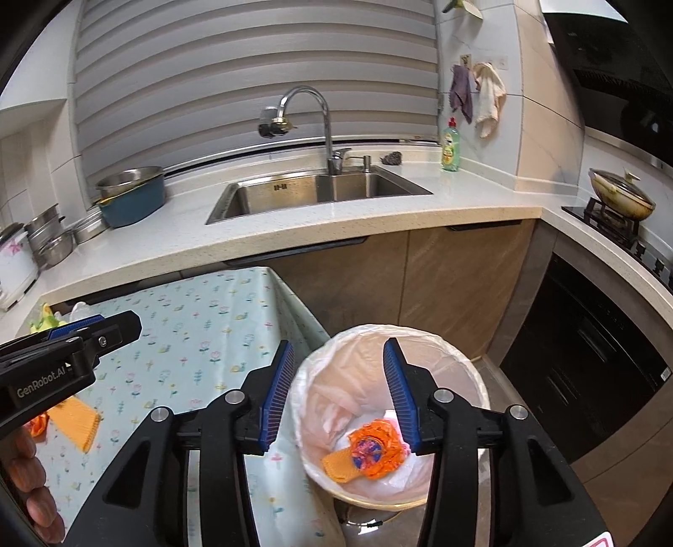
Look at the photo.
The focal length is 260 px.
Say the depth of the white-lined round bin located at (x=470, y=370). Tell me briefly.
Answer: The camera sees the white-lined round bin located at (x=470, y=370) at a depth of 0.295 metres.
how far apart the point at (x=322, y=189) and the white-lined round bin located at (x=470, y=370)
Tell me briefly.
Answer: From the point at (x=322, y=189) to the white-lined round bin located at (x=470, y=370) it is 0.814 metres.
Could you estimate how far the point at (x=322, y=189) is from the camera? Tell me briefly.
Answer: The point at (x=322, y=189) appears at a camera distance of 0.926 metres.
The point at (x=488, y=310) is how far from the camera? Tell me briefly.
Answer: Seen from the camera, the point at (x=488, y=310) lies at a depth of 0.851 metres.
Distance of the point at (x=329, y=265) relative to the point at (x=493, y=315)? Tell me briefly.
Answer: The Euclidean distance from the point at (x=493, y=315) to the point at (x=329, y=265) measures 0.717 metres.
